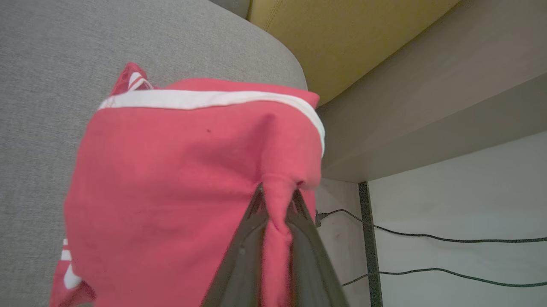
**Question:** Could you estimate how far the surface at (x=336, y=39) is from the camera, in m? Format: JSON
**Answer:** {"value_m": 0.410}

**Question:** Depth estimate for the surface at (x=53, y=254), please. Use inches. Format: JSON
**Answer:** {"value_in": 5.7}

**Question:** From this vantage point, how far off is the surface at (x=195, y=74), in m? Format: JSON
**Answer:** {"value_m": 0.251}

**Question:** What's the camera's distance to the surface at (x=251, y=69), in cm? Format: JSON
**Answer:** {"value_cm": 30.8}

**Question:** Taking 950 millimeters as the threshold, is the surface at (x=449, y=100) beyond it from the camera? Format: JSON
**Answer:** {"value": false}

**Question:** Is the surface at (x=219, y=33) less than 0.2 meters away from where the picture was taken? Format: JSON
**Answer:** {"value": false}

